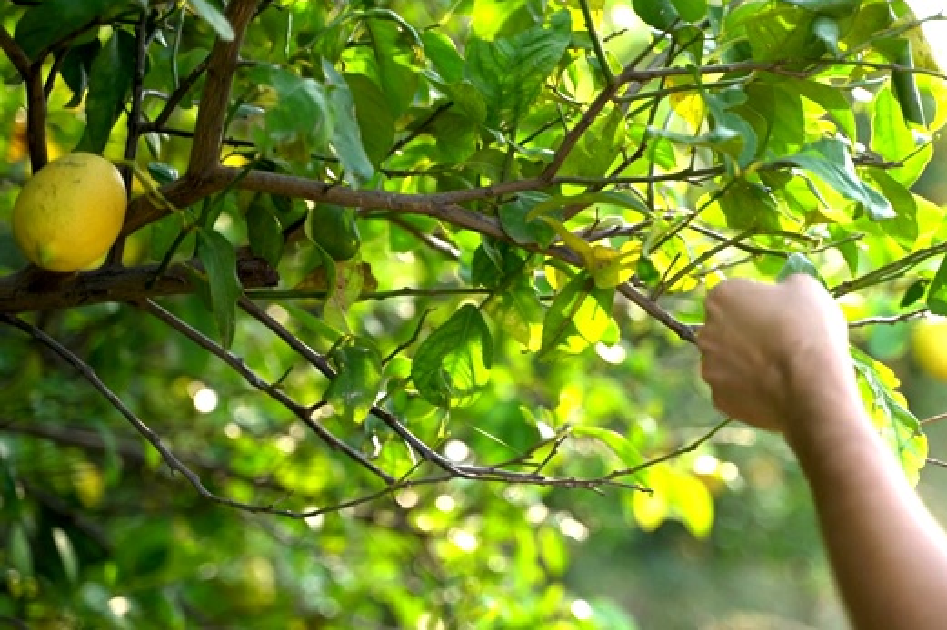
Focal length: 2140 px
the lemon seen at (x=69, y=213) how wide
Reply in plain English. -> I'd put it at 0.2 feet.
How much length does the green leaf seen at (x=891, y=414) have? Reply in plain English. -> Somewhere around 0.3 feet.
I'd like to know the distance between the thin twig seen at (x=264, y=387) and the green leaf seen at (x=891, y=414). Reply in plain English. -> Just about 1.3 feet.
Looking at this photo, what's the depth of the thin twig seen at (x=264, y=387)? Reply in plain English. -> The thin twig seen at (x=264, y=387) sits about 4.4 feet away.
